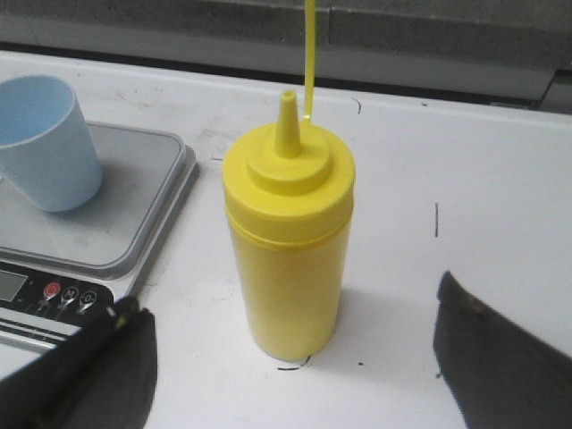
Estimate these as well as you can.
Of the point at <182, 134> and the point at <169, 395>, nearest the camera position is the point at <169, 395>.
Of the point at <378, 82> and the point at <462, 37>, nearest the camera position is the point at <462, 37>.
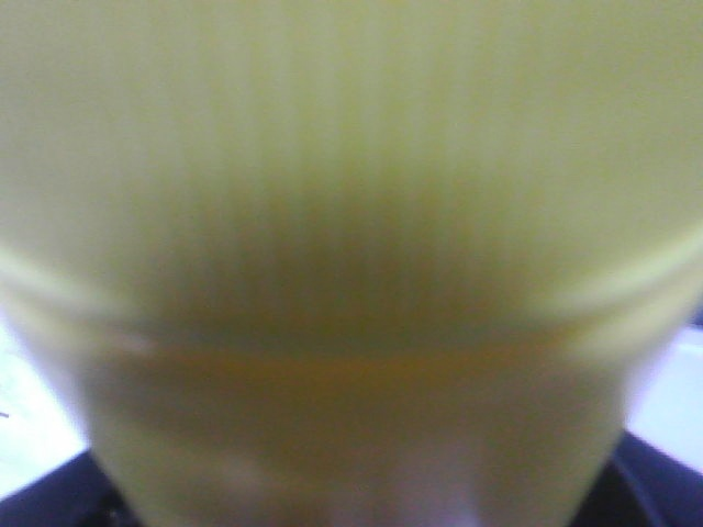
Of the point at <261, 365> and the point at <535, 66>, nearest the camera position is the point at <261, 365>.
